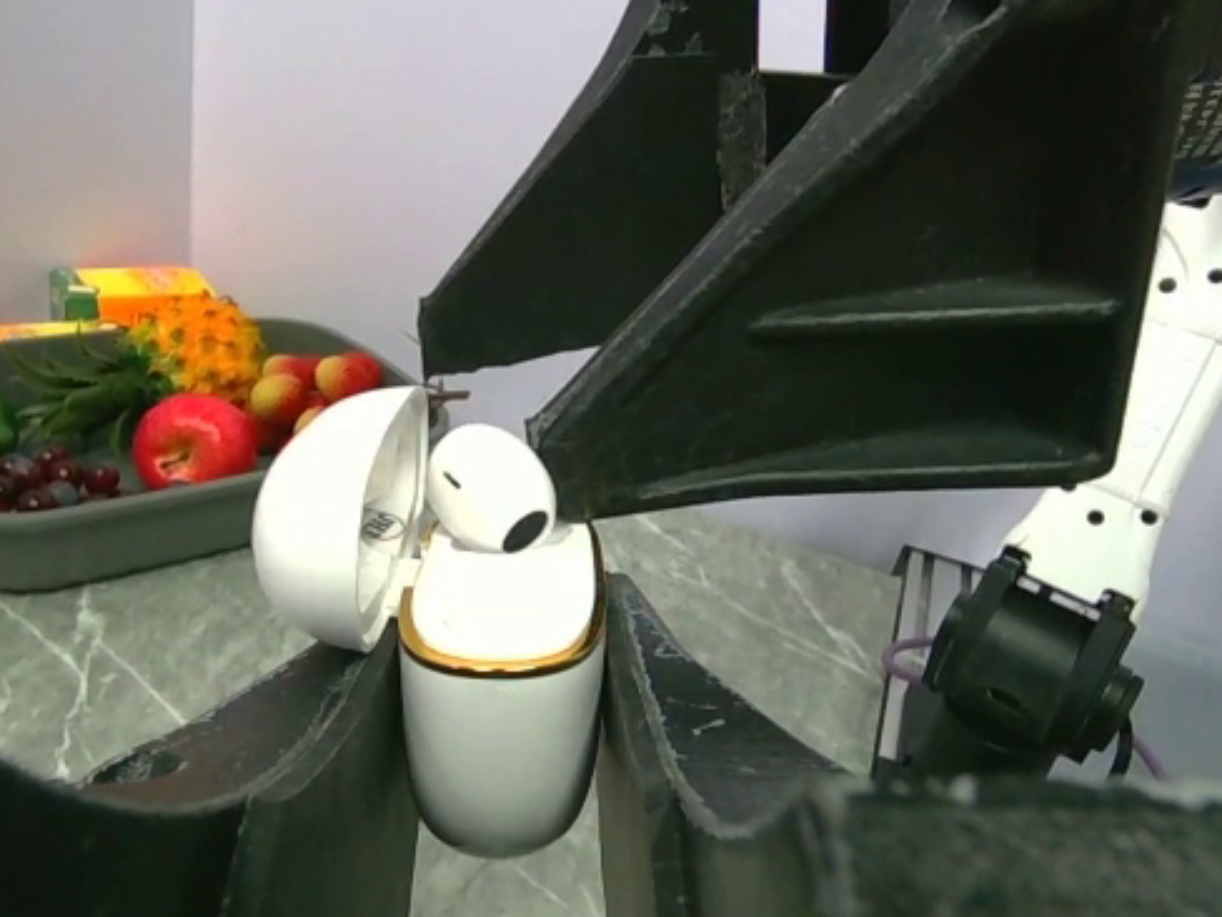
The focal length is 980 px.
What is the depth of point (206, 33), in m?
0.857
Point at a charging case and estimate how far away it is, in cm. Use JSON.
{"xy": [502, 630], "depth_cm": 10.1}
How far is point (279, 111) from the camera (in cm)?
85.8
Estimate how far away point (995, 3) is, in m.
0.112
